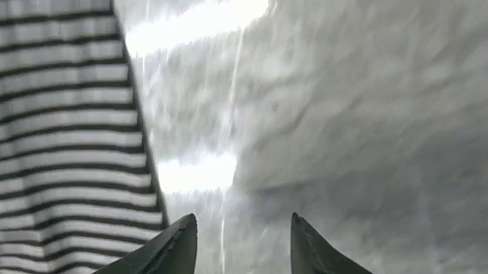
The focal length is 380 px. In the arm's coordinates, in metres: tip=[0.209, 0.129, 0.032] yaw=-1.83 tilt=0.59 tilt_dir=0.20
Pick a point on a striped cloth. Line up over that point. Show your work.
Striped cloth: pixel (48, 190)
Going straight down, the gripper lands at: (259, 203)
Offset right in the picture ≈ -0.116 m
Offset up in the picture ≈ -0.006 m (measured in the arm's xy plane; from this camera angle, the point appears above the landing spot)
Picture right, in the arm's axes = (cos(yaw), sin(yaw)) = (cos(-1.83), sin(-1.83)) = (-0.256, -0.967)
Picture up, in the arm's axes = (-sin(yaw), cos(yaw)) = (0.967, -0.256)
Move = offset right × picture right + offset up × picture up = -0.116 × (-0.256, -0.967) + (-0.006) × (0.967, -0.256) = (0.024, 0.114) m
New position = tip + move = (0.209, 0.129) + (0.024, 0.114) = (0.233, 0.243) m
Length of the move = √(0.024² + 0.114²) = 0.116 m
Already lined up (within 0.02 m)? 0.116 ≥ 0.02, so no
